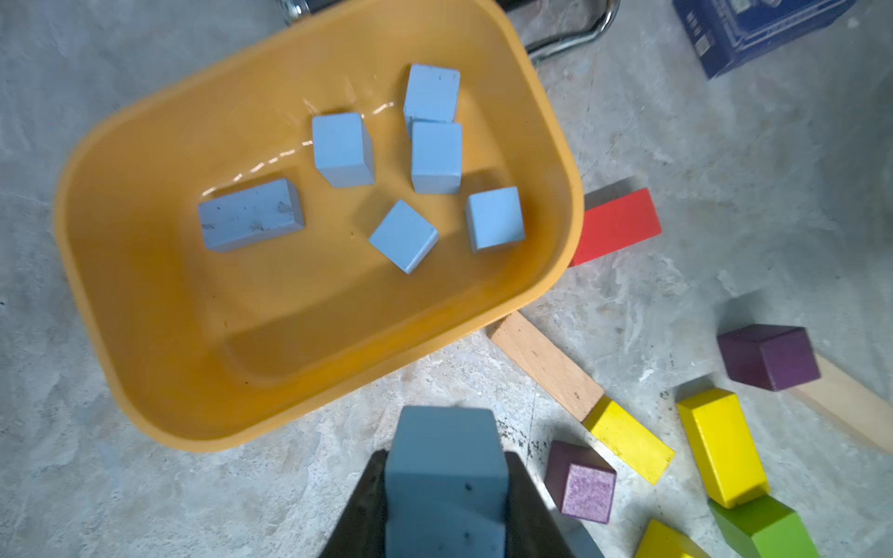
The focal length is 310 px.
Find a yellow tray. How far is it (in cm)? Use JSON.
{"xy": [234, 340], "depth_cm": 21.2}
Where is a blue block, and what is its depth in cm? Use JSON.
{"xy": [258, 214], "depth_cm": 20.0}
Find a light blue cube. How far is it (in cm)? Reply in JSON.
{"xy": [342, 140], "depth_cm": 18.7}
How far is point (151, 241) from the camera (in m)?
0.192
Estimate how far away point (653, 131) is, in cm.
22.0
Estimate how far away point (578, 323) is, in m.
0.215
